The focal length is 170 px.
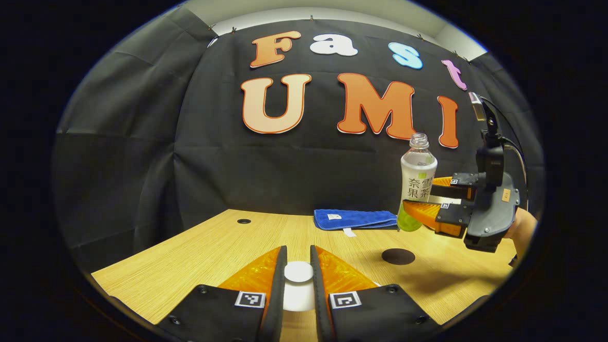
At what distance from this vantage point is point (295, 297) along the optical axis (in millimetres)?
73

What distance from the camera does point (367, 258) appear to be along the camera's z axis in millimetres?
351

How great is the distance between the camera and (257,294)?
60mm

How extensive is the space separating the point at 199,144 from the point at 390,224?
2.915 feet

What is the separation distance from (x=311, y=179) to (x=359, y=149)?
24.4cm

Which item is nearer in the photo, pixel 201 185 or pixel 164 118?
pixel 164 118

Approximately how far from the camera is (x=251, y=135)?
0.666 meters

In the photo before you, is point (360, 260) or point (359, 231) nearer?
point (360, 260)

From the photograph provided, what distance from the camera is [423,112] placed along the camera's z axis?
1.822 feet

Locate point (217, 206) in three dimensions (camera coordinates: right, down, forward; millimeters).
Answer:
(-415, 194, 702)

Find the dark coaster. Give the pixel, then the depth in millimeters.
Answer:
[398, 256], 335 millimeters

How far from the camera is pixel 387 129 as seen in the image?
605 mm

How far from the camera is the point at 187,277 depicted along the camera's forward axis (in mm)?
193

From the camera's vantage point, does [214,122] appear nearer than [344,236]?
No

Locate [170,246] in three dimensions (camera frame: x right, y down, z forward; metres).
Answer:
(-0.347, 0.219, 0.280)

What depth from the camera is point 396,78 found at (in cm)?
55.9

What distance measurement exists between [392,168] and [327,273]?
650 mm

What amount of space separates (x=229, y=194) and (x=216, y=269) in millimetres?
492
